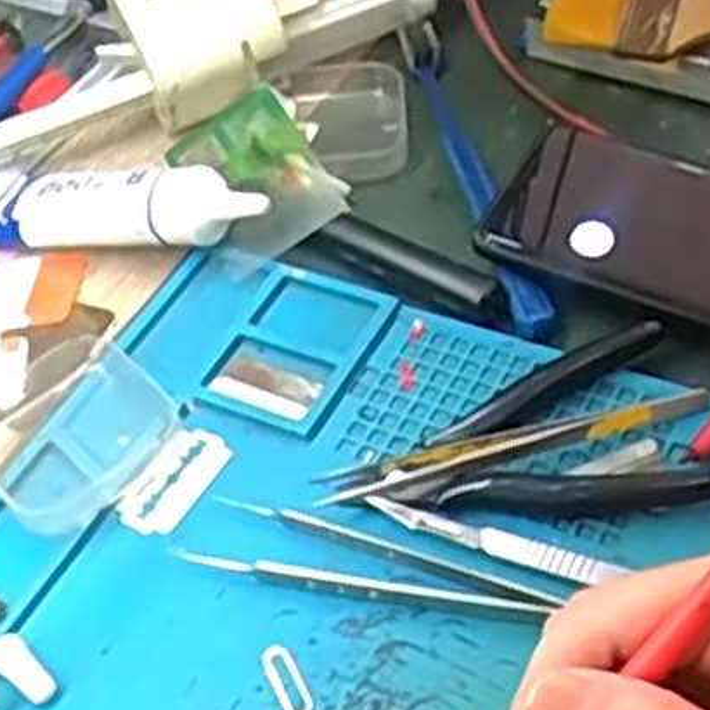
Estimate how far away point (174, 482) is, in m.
0.41
